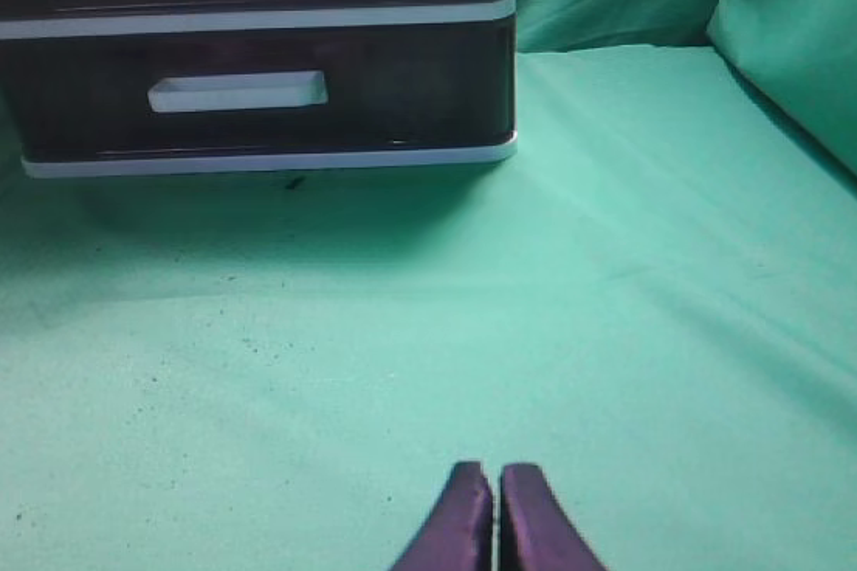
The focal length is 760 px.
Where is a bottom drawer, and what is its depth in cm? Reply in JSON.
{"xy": [262, 92], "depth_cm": 45.6}
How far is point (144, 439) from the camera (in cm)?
32.8
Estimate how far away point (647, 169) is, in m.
0.502
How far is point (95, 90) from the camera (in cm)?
47.3
